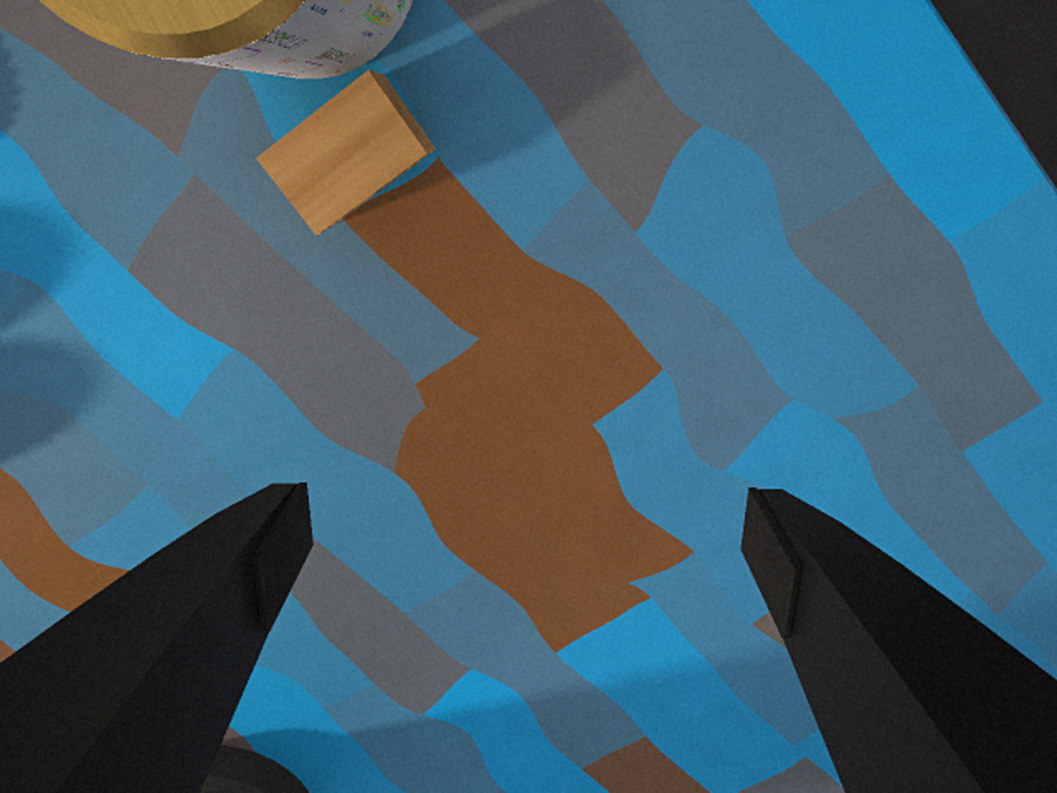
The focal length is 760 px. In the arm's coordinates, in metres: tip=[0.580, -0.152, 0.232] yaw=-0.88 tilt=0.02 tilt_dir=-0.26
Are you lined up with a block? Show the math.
Block: at (346, 151)
Going straight down, the gripper lands at: (524, 317)
Gap right in the image ≈ -0.055 m
Gap up in the image ≈ 0.059 m
Image right, in the arm's axes = (cos(yaw), sin(yaw)) = (cos(-0.88), sin(-0.88)) = (0.637, -0.771)
Image up, in the arm's axes = (-sin(yaw), cos(yaw)) = (0.771, 0.637)
Move = gap right × image right + gap up × image up = -0.055 × (0.637, -0.771) + 0.059 × (0.771, 0.637) = (0.010, 0.080) m
Target = tip + move = (0.580, -0.152) + (0.010, 0.080) = (0.590, -0.072) m
Length of the move = √(0.010² + 0.080²) = 0.081 m
Lined up (within 0.02 m)? 0.081 ≥ 0.02, so no
